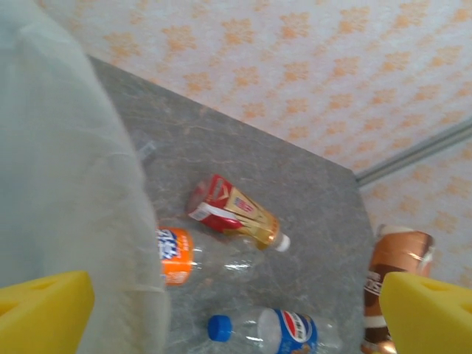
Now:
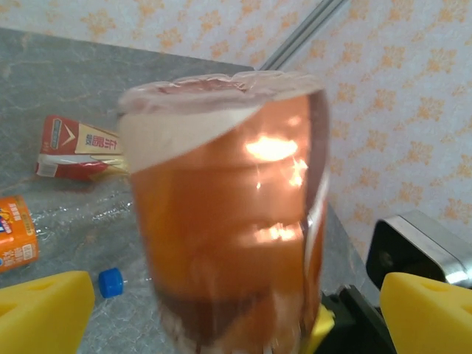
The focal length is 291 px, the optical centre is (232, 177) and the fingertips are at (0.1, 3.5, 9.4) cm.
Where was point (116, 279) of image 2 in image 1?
[227, 326]
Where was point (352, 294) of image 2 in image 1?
out of view
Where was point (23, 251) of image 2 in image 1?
[179, 275]
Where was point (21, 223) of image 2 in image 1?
[187, 254]
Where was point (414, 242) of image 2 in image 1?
out of view
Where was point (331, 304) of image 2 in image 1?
out of view
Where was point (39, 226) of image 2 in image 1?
[195, 259]
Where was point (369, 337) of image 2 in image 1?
out of view
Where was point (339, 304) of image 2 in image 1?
out of view
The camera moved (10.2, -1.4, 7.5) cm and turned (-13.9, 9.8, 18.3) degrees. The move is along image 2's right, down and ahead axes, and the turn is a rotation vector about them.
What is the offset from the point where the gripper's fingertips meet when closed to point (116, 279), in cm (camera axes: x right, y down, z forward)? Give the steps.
Same point in image 1: (227, 326)
Lens distortion: small
Corrected for the turn = (227, 326) rotated by (13.9, -9.8, -18.3) degrees = (213, 249)
Disparity in x = 213 − 116 = 97 px
Pixels from centre = 213 − 232 = -19 px
Depth = (focal length × move right − pixels from centre × move ahead) / disparity = (291 × 10.2 − (-19) × 7.5) / 97 = (2968.2 − (-142.5)) / 97 = 3110.7 / 97 = 32.1 cm
Right of the camera = (x − centre x) × depth / focal length = (116 − 232) × 32.1 / 291 = -12.8 cm
Down from the camera = (y − centre y) × depth / focal length = (279 − 177) × 32.1 / 291 = 11.3 cm
From the fingertips = (right, down, depth) − fingertips = (-12.8, 11.3, 32.1) − (0.1, 3.5, 9.4) = (-12.9, 7.8, 22.7) cm
Is that point where the fingertips would close? no
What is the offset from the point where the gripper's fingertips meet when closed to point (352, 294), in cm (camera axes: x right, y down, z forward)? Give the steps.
Same point in image 1: out of view, so can't triangulate
Estimated depth ≈ 17.5 cm
Right of the camera = (x − centre x) × depth / focal length = (352 − 232) × 17.5 / 291 = 7.2 cm
Down from the camera = (y − centre y) × depth / focal length = (294 − 177) × 17.5 / 291 = 7.0 cm
From the fingertips = (right, down, depth) − fingertips = (7.2, 7.0, 17.5) − (0.1, 3.5, 9.4) = (7.1, 3.5, 8.1) cm
Is that point where the fingertips would close? no
